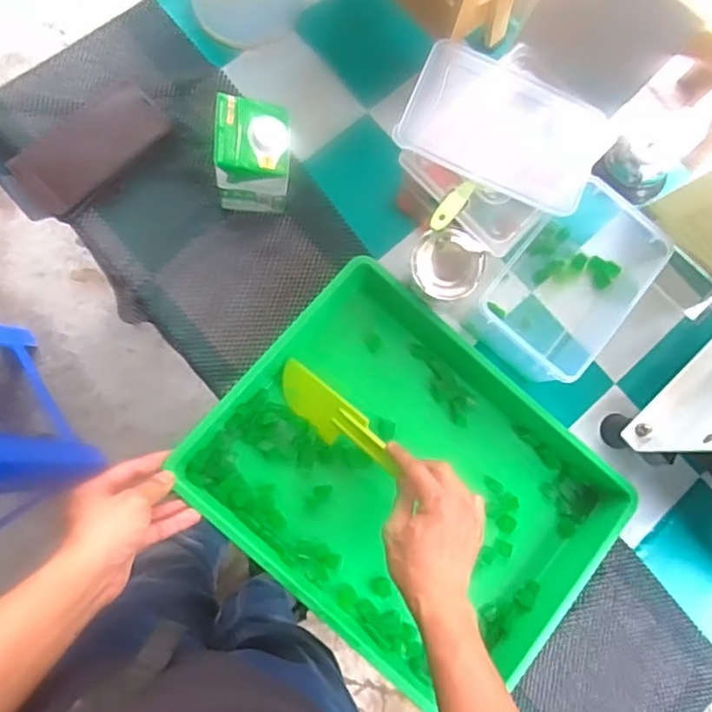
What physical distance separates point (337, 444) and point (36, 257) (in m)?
0.957

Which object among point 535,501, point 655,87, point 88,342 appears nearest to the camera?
point 535,501

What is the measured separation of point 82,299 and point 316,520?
90.0 centimetres

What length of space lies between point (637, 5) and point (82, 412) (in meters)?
1.167

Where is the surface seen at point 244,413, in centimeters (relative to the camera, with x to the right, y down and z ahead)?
(-11.3, 5.9, 65.0)

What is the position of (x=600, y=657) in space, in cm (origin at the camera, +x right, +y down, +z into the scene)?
(26.1, 32.2, 68.3)

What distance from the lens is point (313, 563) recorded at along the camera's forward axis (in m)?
0.643

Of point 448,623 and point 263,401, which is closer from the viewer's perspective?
point 448,623

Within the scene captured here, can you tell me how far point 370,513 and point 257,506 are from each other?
0.118 metres

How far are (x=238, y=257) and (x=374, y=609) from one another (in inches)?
15.60

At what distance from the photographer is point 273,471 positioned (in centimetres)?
65.4

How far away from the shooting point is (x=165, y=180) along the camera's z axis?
2.277 feet

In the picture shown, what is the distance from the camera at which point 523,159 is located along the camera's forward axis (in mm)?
646

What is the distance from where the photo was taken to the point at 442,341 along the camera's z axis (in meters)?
0.693

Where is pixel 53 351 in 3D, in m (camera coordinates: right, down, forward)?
(-0.613, -0.010, 1.297)

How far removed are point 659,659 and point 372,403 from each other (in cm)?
41.5

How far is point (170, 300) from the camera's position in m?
0.678

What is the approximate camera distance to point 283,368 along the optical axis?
0.662 meters

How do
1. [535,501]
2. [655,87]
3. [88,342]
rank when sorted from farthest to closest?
[655,87], [88,342], [535,501]

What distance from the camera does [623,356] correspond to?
0.743m

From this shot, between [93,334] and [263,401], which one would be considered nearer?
[263,401]

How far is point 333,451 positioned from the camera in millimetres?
665

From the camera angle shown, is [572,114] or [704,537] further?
[704,537]
